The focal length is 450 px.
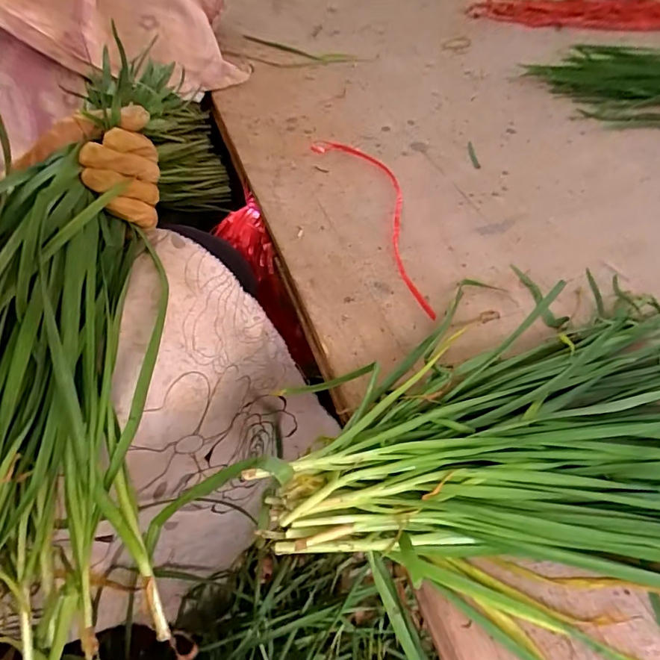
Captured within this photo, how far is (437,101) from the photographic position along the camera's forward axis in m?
0.602

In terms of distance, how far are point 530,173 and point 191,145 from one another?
0.464 m

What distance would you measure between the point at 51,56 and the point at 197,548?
580 millimetres

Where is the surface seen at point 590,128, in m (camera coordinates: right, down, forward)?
(0.325, -0.250, 0.556)

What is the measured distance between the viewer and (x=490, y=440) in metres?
0.246

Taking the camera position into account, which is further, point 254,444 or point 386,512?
point 254,444

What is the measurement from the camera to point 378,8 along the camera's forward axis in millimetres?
777

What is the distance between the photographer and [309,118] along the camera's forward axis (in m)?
0.565

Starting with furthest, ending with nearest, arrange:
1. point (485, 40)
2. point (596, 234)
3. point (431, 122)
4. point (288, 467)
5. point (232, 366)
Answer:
point (485, 40) → point (431, 122) → point (596, 234) → point (232, 366) → point (288, 467)

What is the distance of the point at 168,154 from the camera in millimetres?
643

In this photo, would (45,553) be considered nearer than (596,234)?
Yes

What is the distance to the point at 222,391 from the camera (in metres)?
0.365

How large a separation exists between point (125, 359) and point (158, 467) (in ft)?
0.354

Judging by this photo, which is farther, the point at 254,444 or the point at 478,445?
the point at 254,444

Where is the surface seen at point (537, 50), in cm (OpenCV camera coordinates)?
(33.6, -45.2, 72.3)

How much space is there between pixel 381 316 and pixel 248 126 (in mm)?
336

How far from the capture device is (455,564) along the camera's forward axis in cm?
24.4

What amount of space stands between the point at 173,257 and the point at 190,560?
35.6cm

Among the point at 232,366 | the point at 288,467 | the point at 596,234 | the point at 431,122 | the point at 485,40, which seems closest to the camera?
the point at 288,467

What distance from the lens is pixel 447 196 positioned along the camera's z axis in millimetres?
457

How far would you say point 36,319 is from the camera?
0.837 ft

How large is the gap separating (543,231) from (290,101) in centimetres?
37.7

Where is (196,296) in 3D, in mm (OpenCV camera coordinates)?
(-96, -25, 323)
